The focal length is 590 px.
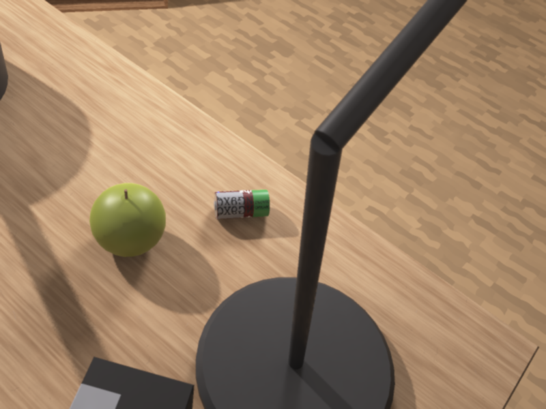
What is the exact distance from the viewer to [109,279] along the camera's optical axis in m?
0.51

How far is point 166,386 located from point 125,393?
2.6 cm

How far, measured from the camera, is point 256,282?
506mm

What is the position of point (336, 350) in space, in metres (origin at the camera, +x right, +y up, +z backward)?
(0.051, -0.117, -0.473)

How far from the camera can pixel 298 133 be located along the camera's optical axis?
1.57 m

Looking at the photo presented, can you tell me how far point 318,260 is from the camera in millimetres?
287

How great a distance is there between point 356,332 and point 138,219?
0.20 m

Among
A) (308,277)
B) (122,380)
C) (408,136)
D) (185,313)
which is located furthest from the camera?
(408,136)

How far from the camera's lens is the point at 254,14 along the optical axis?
1.90m

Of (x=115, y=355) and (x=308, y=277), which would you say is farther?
(x=115, y=355)

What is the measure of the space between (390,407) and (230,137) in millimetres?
322

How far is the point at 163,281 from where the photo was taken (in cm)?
51.1

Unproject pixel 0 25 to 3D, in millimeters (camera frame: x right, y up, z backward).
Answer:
(-324, 213, -700)

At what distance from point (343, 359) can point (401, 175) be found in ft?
3.65

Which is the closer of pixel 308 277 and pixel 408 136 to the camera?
pixel 308 277

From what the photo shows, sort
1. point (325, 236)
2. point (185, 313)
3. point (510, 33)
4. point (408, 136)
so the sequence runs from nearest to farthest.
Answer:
point (325, 236), point (185, 313), point (408, 136), point (510, 33)

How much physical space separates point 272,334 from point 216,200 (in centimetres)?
14.3

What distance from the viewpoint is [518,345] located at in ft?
1.70

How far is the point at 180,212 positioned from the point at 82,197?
3.65 inches

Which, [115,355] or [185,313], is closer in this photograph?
[115,355]

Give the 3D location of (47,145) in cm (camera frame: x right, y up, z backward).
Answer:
(-22.7, 5.9, -59.2)

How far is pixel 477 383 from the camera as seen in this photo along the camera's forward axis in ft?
1.61

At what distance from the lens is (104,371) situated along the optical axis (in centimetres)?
38.9
